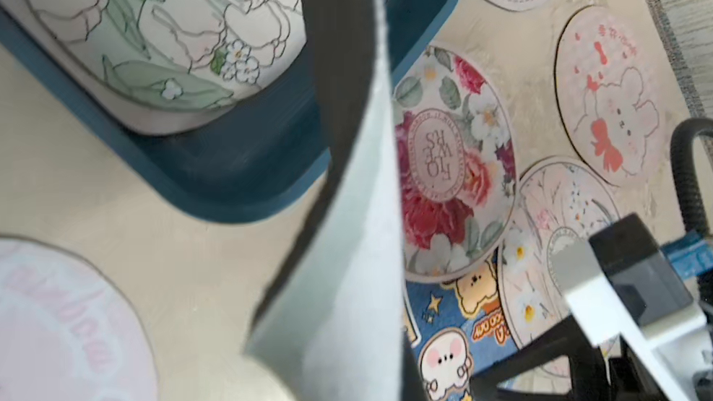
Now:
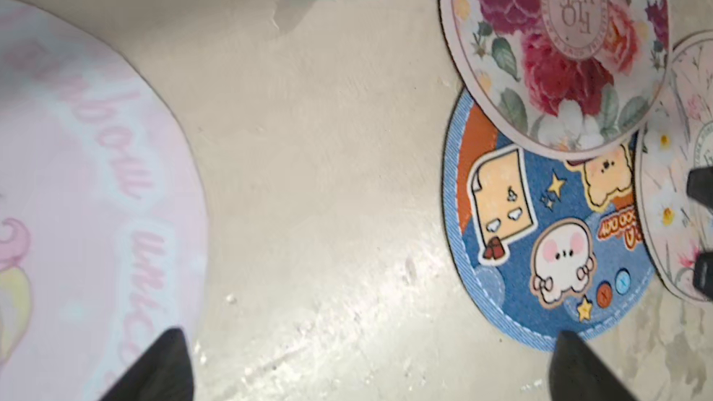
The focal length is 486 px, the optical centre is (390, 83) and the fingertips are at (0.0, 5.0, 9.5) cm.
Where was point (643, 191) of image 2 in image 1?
[506, 295]
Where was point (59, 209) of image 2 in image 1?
[44, 390]
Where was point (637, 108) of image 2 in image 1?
[494, 230]
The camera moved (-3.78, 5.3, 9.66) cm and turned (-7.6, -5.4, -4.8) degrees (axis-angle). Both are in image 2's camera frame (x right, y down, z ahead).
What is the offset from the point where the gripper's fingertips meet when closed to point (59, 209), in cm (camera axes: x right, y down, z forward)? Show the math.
Same point in image 1: (44, 390)
Lens distortion: small, but non-square pixels can throw off triangulation
Depth by eye ≈ 17.8 cm
Right of the camera ≈ -12.1 cm
Down from the camera ≈ 4.3 cm
Offset = (right, down, depth) − fingertips = (-12.1, 4.3, 17.8) − (0.0, 5.0, 9.5) = (-12.1, -0.7, 8.3) cm
Would the fingertips close on that exact spot? no
